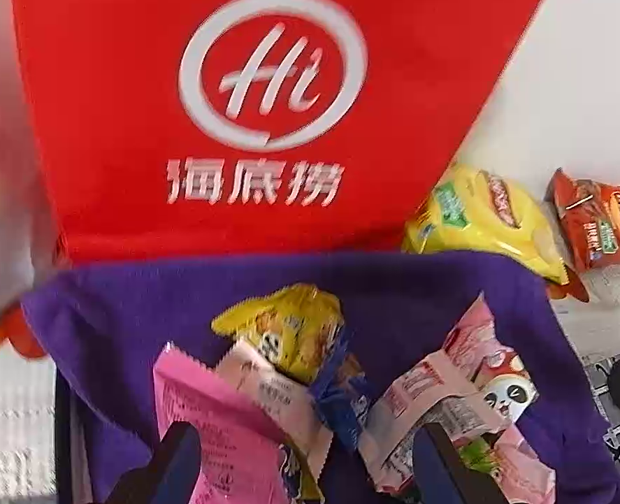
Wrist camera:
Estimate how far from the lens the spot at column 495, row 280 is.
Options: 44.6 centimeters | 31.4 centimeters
31.4 centimeters
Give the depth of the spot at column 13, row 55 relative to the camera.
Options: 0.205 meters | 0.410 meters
0.205 meters
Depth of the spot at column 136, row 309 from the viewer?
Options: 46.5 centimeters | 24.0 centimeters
24.0 centimeters
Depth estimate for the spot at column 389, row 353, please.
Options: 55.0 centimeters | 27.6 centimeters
27.6 centimeters
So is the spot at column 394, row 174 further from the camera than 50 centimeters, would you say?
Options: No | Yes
No
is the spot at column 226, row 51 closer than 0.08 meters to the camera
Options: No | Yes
No
